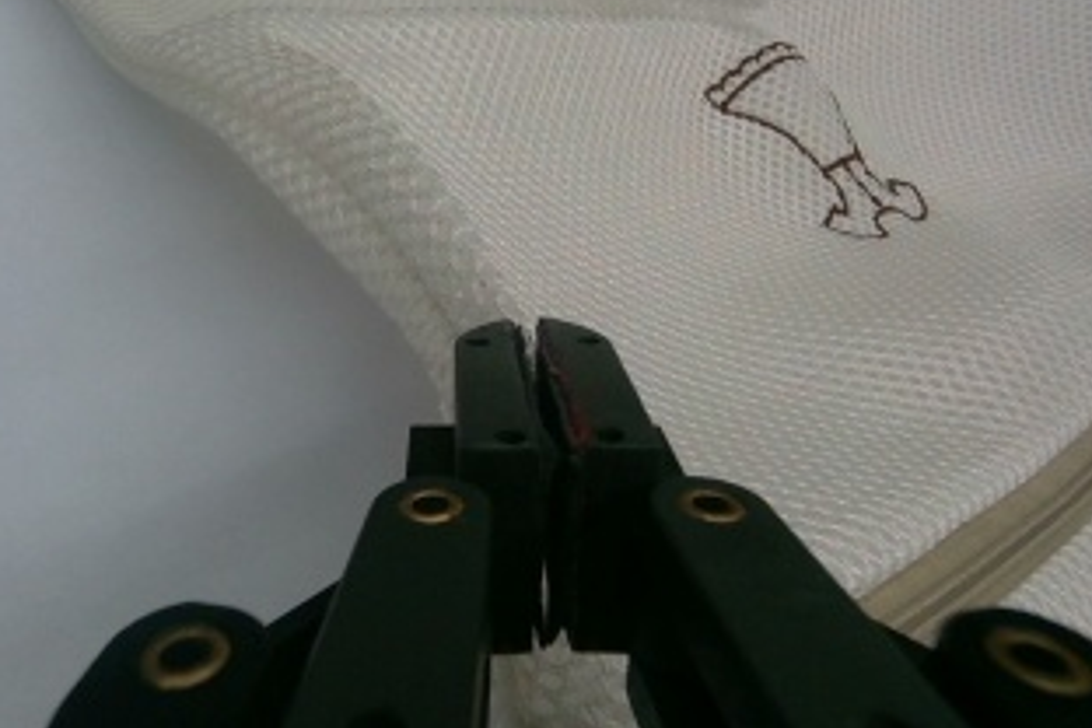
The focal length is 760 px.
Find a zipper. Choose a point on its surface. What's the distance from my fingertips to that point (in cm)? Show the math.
Where the fingertips would meet: at (516, 393), depth ~ 11.4 cm
Zipper: at (1006, 544), depth ~ 17.3 cm
Ahead = object depth - fingertip depth = 17.3 - 11.4 = 5.9 cm
Right of the fingertips ~ 11.7 cm
Down from the fingertips ~ 3.9 cm
Total distance = sqrt(ahead**2 + right**2 + down**2) = sqrt(5.9**2 + 11.7**2 + 3.9**2) = 13.7 cm
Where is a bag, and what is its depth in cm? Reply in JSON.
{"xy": [792, 148], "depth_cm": 23.6}
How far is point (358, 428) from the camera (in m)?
0.18
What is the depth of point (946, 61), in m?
0.27
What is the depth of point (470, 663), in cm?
5.4
